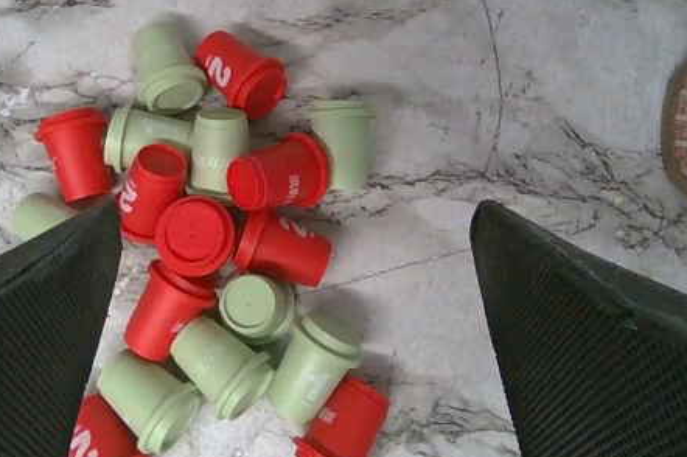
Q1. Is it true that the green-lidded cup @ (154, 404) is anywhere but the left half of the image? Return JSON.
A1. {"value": "no"}

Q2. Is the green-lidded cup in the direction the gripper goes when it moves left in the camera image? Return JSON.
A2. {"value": "yes"}

